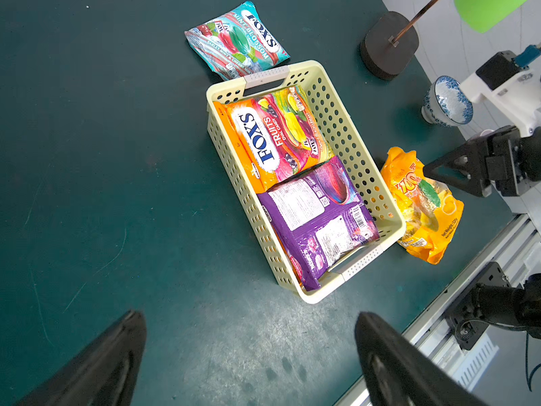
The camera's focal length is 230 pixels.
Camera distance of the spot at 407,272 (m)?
The spot at 407,272 sits about 0.45 m away.
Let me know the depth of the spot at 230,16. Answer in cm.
About 40 cm from the camera.
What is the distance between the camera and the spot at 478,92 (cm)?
Estimated at 29 cm.
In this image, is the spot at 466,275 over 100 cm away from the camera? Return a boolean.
false
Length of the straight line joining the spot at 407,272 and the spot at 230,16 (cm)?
roughly 55 cm
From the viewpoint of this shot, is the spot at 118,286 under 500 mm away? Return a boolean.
true
